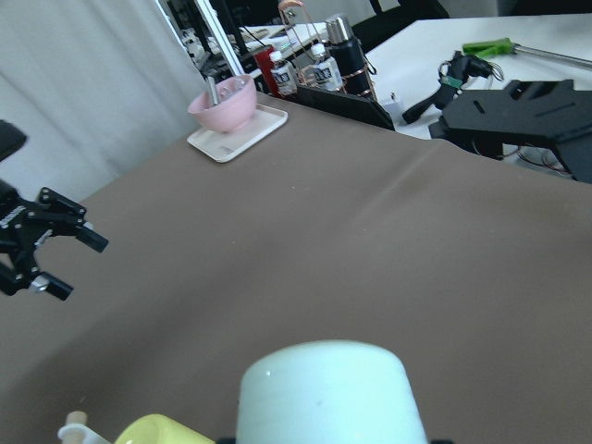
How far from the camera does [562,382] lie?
14.30 inches

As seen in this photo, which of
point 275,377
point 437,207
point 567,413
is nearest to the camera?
point 275,377

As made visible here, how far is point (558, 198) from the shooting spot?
0.520m

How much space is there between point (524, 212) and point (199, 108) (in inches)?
35.87

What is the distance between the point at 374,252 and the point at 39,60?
160.8 cm

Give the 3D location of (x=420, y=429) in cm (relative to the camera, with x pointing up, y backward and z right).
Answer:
(-5.8, -11.9, 3.4)

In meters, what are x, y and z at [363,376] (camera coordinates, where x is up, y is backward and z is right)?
(-0.043, -0.117, 0.018)

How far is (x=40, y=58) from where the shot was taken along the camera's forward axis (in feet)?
5.236

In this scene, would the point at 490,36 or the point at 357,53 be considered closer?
the point at 357,53

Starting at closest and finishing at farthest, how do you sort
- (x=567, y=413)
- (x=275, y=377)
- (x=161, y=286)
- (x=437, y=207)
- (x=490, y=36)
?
(x=275, y=377)
(x=567, y=413)
(x=437, y=207)
(x=161, y=286)
(x=490, y=36)

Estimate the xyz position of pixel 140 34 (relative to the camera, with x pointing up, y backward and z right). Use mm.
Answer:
(747, -1716, -631)

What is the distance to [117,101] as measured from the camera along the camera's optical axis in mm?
1757

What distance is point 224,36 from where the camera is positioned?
4.197 feet

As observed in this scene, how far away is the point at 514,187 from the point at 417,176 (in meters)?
0.149

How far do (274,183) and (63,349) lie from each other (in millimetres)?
474

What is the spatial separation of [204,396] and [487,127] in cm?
56.1

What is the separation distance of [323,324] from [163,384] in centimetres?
22.7

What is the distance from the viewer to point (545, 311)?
0.419 metres

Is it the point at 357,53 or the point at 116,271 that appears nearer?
the point at 116,271

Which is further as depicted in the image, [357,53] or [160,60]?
[160,60]

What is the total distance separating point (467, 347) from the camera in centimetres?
42.4

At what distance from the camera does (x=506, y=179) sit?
58.5cm

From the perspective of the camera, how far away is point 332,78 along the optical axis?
1.078m
